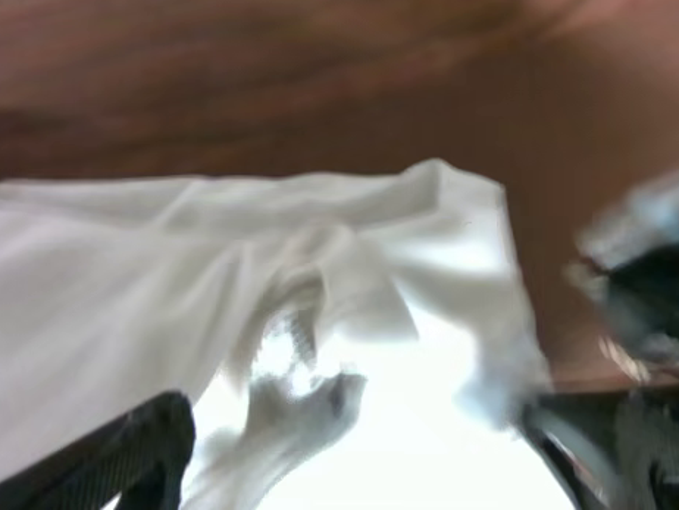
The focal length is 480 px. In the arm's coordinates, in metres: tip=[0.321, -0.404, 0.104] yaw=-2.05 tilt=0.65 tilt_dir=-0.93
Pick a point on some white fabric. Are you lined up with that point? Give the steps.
White fabric: at (108, 277)
Spot straight below the gripper: (329, 362)
Gap right in the picture ~ -0.082 m
Gap up in the picture ~ 0.032 m
Picture right, in the arm's axes = (cos(yaw), sin(yaw)) = (cos(-2.05), sin(-2.05)) = (-0.461, -0.887)
Picture up, in the arm's axes = (-sin(yaw), cos(yaw)) = (0.887, -0.461)
Move = gap right * picture right + gap up * picture up = -0.082 * (-0.461, -0.887) + 0.032 * (0.887, -0.461) = (0.066, 0.058) m
New position = tip + move = (0.321, -0.404) + (0.066, 0.058) = (0.387, -0.346) m
Distance to move = sqrt(0.066**2 + 0.058**2) = 0.088 m
Lined up (within 0.02 m)? 0.088 >= 0.02, so no
